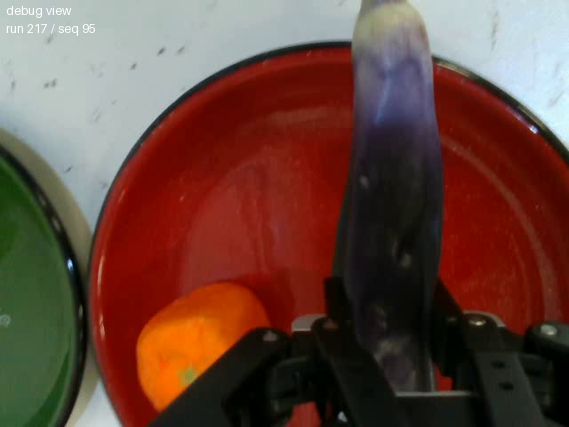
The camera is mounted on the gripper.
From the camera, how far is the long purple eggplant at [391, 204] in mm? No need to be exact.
159 millimeters.
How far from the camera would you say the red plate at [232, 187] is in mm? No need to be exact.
282 millimeters.
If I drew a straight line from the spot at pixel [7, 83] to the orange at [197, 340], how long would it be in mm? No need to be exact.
197 millimeters.
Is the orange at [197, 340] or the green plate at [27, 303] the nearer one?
The orange.
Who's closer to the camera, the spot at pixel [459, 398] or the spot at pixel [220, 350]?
The spot at pixel [459, 398].
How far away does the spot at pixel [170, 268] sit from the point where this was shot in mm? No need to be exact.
293 millimeters.
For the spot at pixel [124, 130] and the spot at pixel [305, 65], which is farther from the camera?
The spot at pixel [124, 130].
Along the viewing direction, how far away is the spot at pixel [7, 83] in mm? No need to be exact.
319 millimeters.
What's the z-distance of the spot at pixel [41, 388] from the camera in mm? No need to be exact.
325 millimeters.
